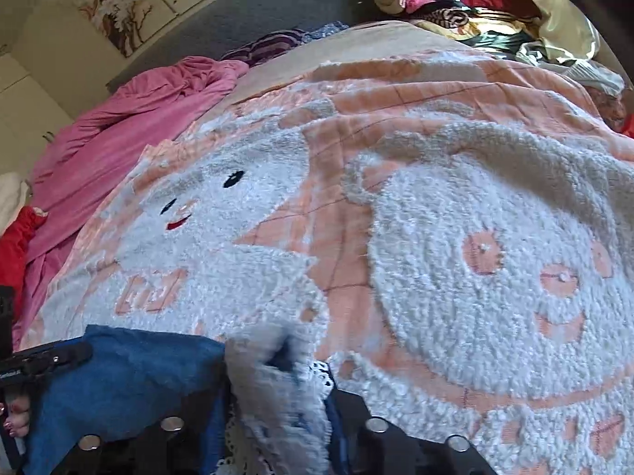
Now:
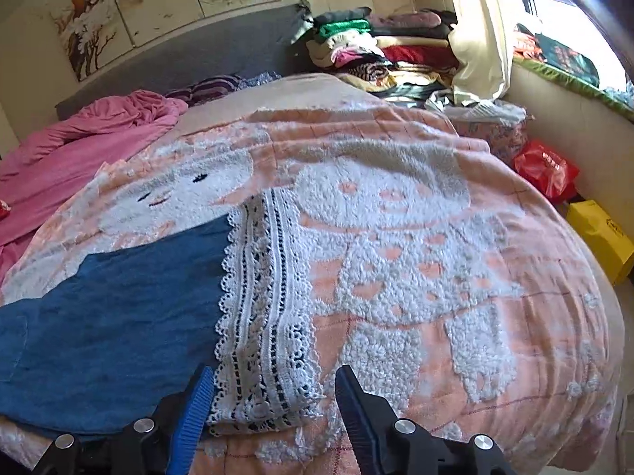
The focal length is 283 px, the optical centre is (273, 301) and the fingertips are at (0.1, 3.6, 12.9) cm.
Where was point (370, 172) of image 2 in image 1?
[519, 205]
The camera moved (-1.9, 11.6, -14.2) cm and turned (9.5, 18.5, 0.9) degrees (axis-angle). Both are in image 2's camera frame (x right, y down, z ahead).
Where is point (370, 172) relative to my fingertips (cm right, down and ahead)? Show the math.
Match in image 1: (519, 205)
Lens distortion: large, but it mostly cancels out here
With the camera's turn undone = (519, 205) rotated by (-9.5, -18.5, -0.9) degrees = (384, 265)
Disparity in y = 265 - 172 = 93 px
Pixels from centre = 265 - 301 = -36 px
Depth = (focal length * move down - pixels from centre * move ahead) / disparity = (283 * 11.6 - (-36) * (-14.2)) / 93 = (3282.8 - 511.2) / 93 = 2771.6 / 93 = 29.8 cm
Right of the camera ~ 11.6 cm
Down from the camera ~ -15.4 cm
Offset = (right, down, depth) - fingertips = (11.6, -15.4, 29.8) - (0.1, 3.6, 12.9) = (11.5, -19.0, 16.9) cm
Is that point where the fingertips would close? no
